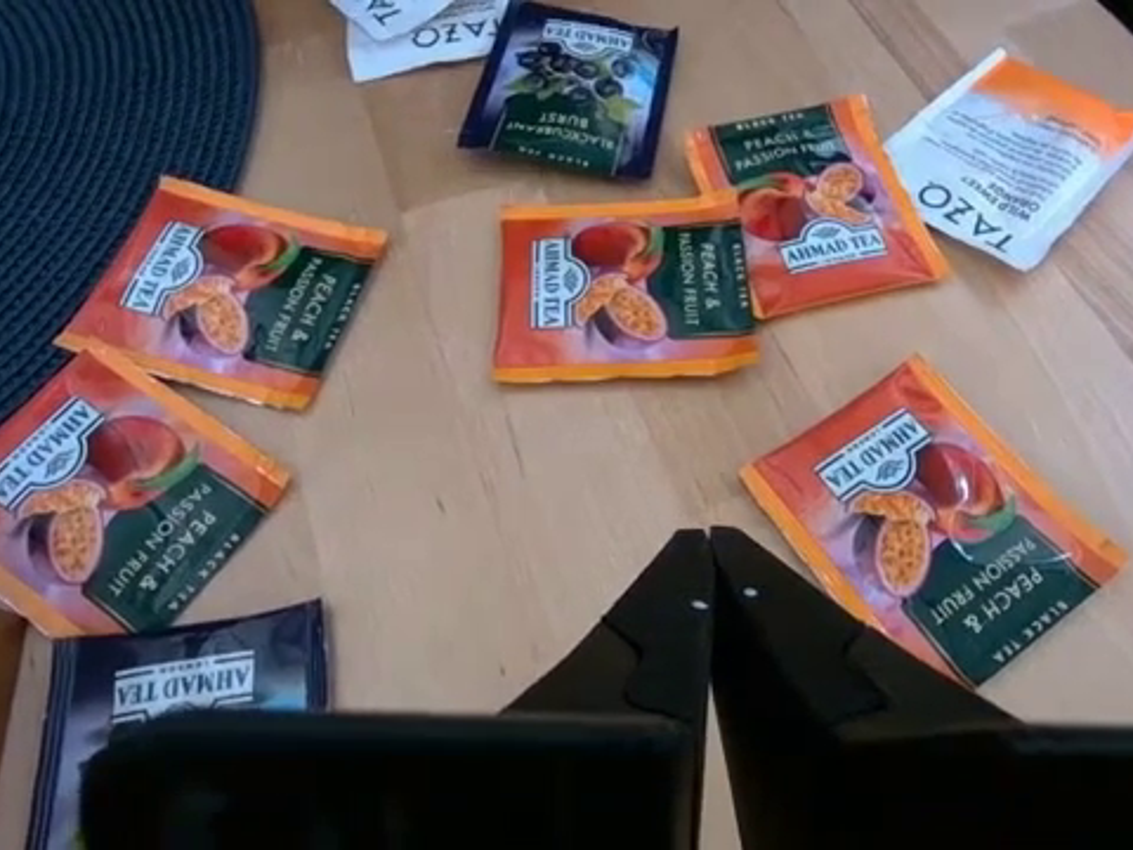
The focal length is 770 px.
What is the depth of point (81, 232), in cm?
24.6
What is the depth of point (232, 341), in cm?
22.3
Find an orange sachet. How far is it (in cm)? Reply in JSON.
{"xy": [836, 234], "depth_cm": 23.7}
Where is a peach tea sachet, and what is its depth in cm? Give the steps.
Pixel: (935, 534)
Opposite edges: (820, 423), (1040, 634)
Size in pixels = sqrt((1040 - 820)**2 + (634 - 423)**2) = 305 px
Real size ~ 7.4 cm
Depth = focal length * real size / size in pixels = 770 * 7.4 / 305 = 18.7 cm
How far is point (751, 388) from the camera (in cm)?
21.9
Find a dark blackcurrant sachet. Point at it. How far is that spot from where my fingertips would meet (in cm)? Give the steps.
Where the fingertips would meet: pixel (696, 567), depth ~ 11.0 cm
Dark blackcurrant sachet: pixel (567, 105), depth ~ 26.2 cm
Forward = object depth - fingertip depth = 26.2 - 11.0 = 15.2 cm
Right of the fingertips ~ -3.0 cm
Down from the fingertips ~ -13.2 cm
Straight-line distance = sqrt(forward**2 + right**2 + down**2) = sqrt(15.2**2 + (-3.0)**2 + (-13.2)**2) = 20.4 cm
